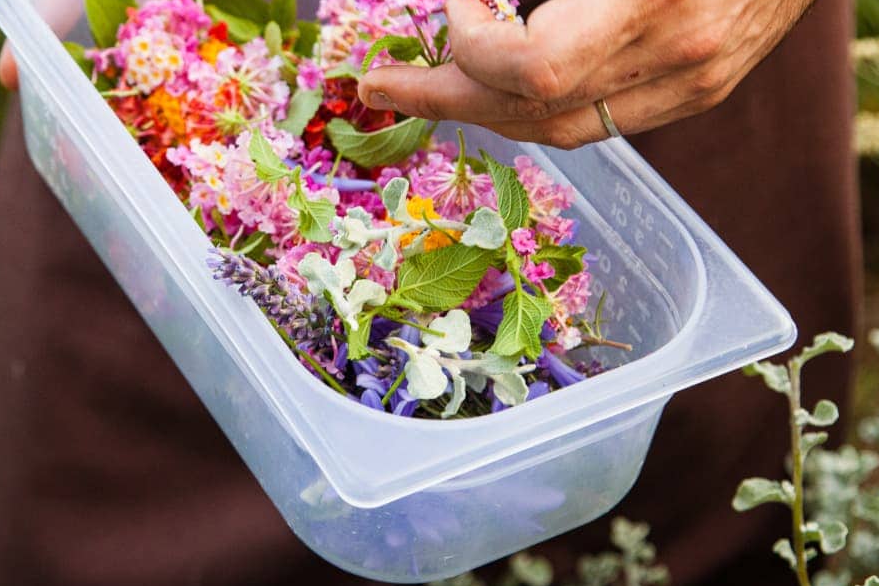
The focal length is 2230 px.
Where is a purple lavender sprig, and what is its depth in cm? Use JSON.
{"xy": [275, 297], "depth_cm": 77.5}
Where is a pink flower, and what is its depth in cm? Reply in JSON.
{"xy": [396, 1], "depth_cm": 81.3}
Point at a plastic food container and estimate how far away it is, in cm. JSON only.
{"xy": [228, 343], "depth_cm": 77.9}
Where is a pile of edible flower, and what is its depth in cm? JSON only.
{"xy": [353, 186], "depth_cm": 84.2}
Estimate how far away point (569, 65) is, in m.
0.750
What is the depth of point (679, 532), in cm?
104.7
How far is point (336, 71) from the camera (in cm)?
86.1
